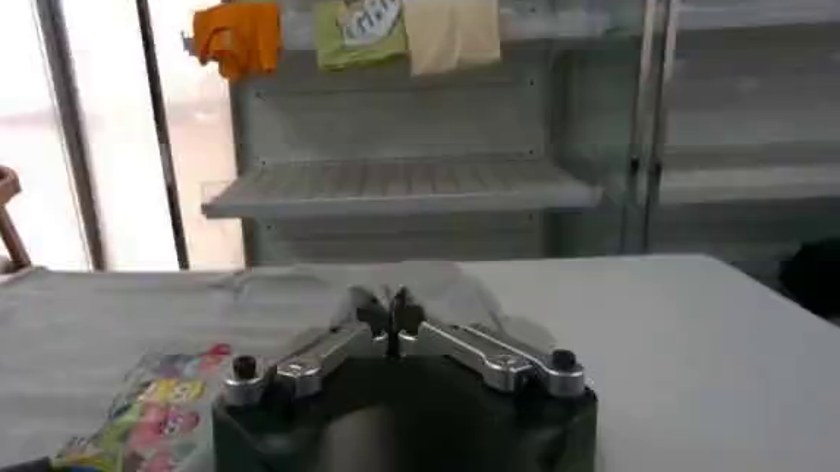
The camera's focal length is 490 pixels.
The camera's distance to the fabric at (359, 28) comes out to 100cm.
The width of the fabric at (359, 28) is 18cm.
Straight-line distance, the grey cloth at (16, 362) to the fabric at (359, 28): 82cm.
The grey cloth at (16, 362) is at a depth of 41cm.
